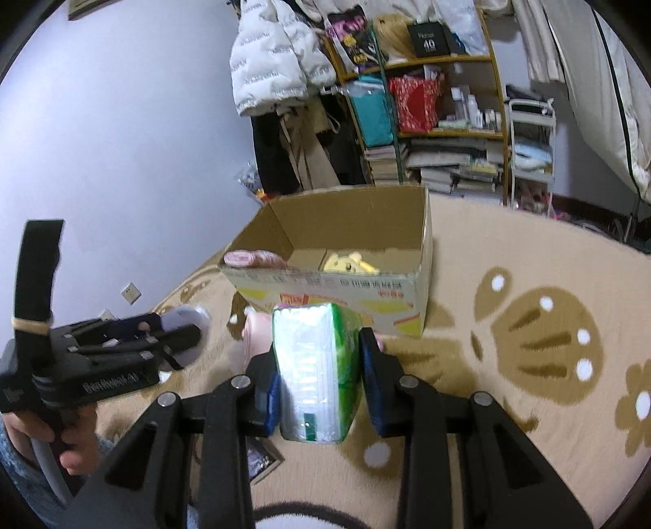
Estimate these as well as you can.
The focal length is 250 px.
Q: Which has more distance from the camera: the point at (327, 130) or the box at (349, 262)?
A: the point at (327, 130)
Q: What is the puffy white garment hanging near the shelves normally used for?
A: It is a padded jacket, worn to keep warm in cold weather.
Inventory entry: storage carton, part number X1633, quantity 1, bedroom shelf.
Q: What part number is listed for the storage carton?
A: The listed part number is X1633.
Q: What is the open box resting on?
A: a beige blanket with brown flower patterns
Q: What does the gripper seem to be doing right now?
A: It is holding a green and white plastic-wrapped package in front of an open box.
